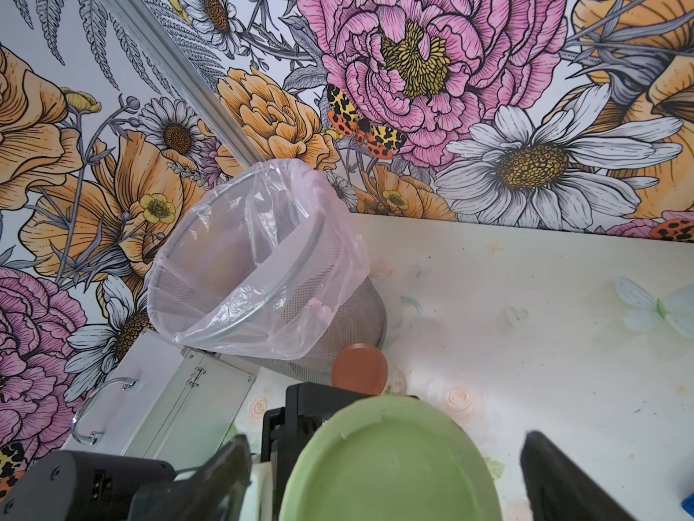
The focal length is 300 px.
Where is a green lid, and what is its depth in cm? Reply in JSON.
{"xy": [389, 468], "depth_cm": 11.4}
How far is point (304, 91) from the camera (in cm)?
52.4
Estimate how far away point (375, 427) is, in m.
0.116
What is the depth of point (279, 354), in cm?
33.9
